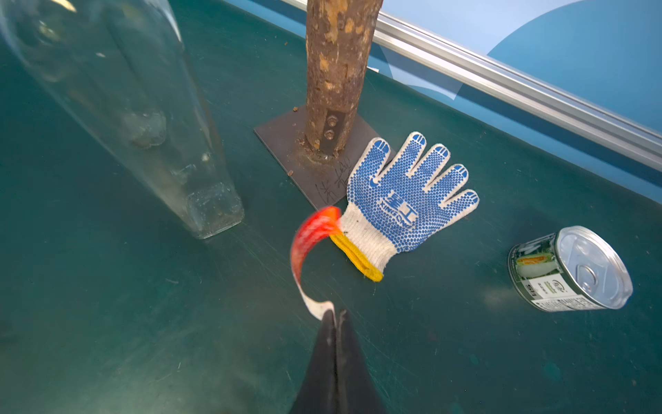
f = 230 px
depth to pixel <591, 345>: 26.3 centimetres
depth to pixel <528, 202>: 34.8 centimetres
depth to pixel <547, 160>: 40.2 centimetres
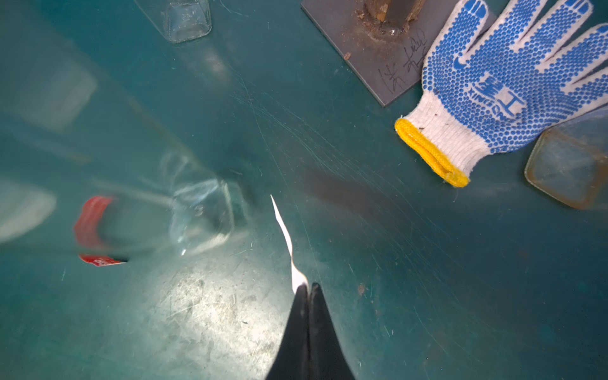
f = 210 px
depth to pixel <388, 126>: 20.8 centimetres
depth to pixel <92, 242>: 20.2 centimetres
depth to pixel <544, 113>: 19.0 centimetres
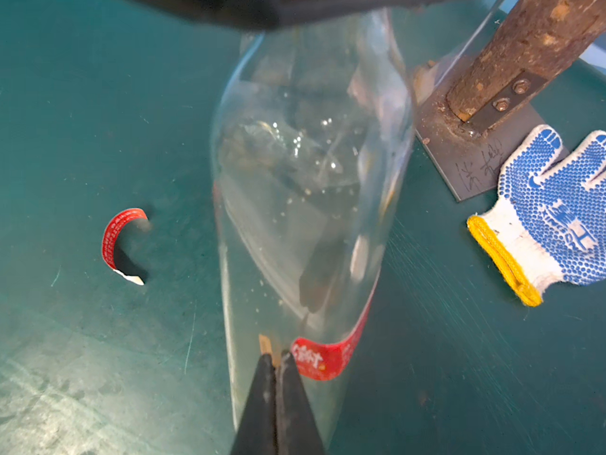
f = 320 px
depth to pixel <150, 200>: 25.7 centimetres
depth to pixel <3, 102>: 25.6 centimetres
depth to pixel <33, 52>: 27.9 centimetres
